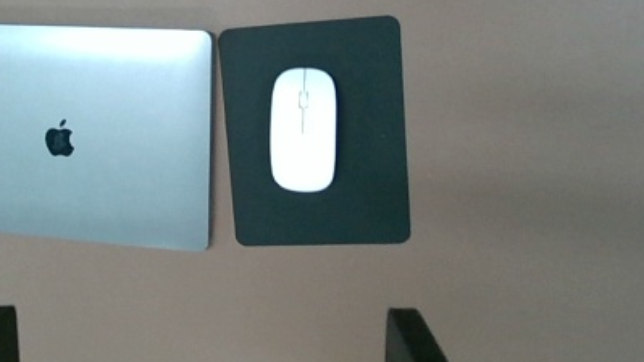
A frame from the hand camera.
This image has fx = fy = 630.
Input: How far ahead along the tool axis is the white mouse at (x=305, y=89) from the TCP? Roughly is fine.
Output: 40 cm
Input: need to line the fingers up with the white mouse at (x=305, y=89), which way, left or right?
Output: Right
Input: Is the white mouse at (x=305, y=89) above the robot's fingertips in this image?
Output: Yes
